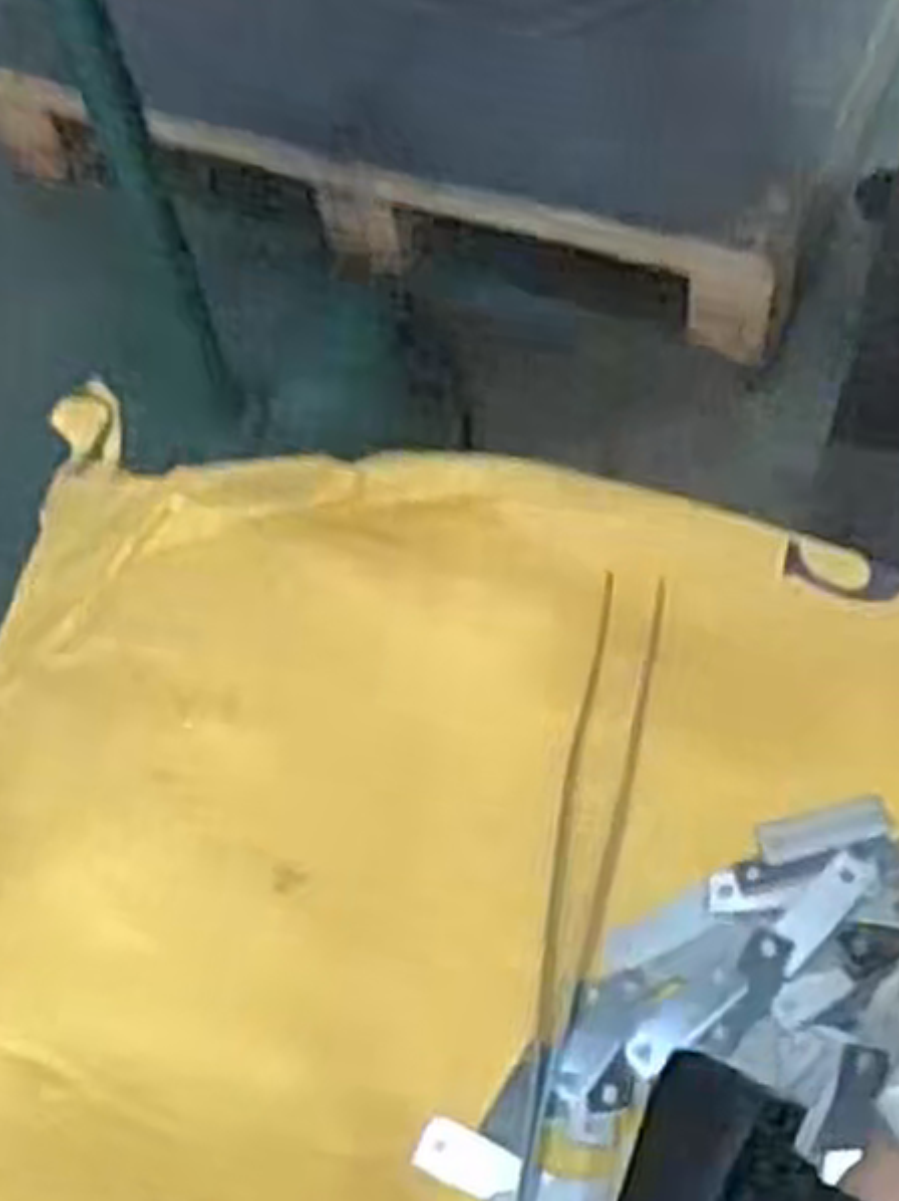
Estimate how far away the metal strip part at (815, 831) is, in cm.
43.8
